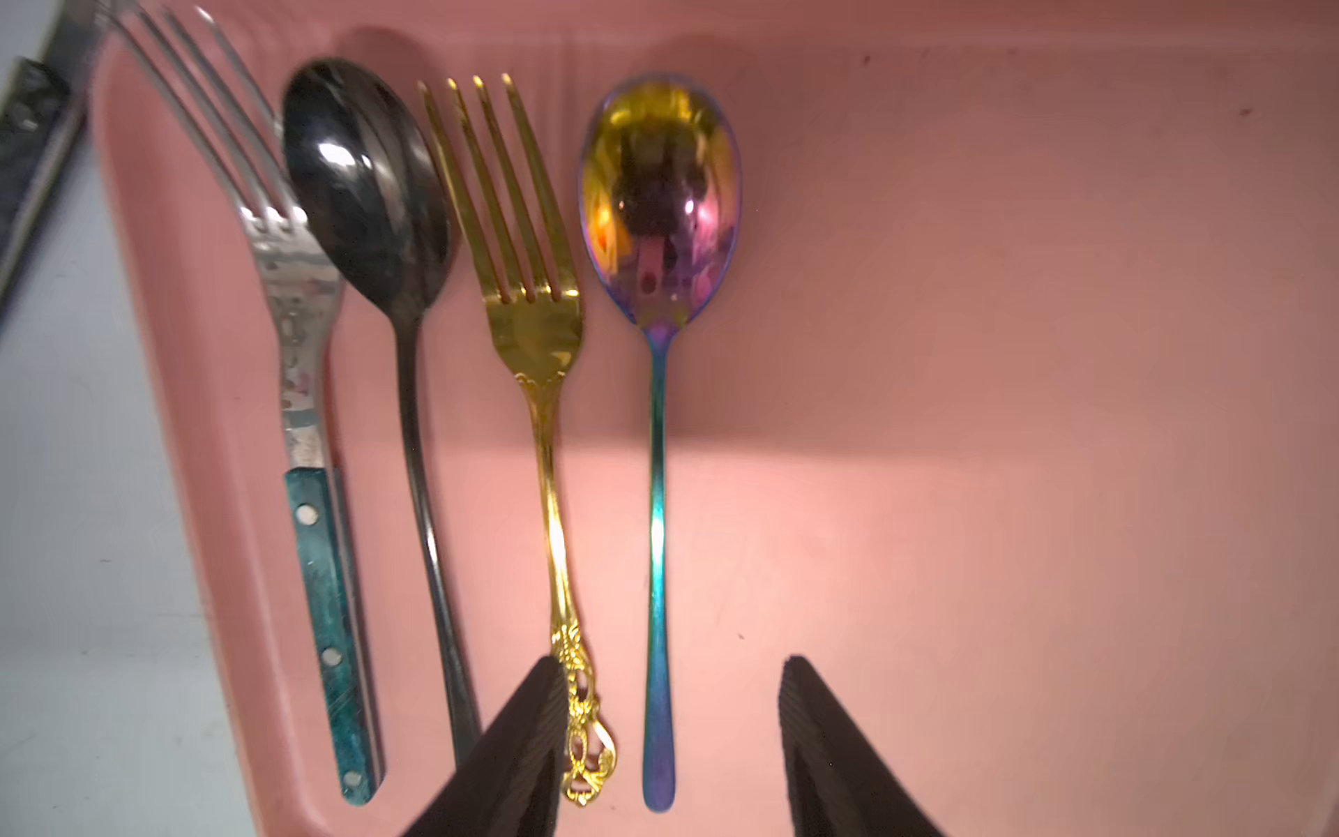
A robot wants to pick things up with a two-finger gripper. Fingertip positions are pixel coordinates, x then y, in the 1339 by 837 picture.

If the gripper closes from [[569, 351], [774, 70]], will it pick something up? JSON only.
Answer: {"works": true}

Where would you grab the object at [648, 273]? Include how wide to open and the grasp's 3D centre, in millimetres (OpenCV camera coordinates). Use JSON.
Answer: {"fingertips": [[540, 227], [778, 227]], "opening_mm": 61, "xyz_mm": [-3, -45, 122]}

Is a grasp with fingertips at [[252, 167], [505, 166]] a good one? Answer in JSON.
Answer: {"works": true}

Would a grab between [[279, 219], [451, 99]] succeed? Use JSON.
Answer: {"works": true}

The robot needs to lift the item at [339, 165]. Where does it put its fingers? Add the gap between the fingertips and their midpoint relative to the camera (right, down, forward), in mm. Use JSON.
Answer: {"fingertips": [[262, 259], [521, 173]], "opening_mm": 74, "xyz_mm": [-74, -48, 122]}

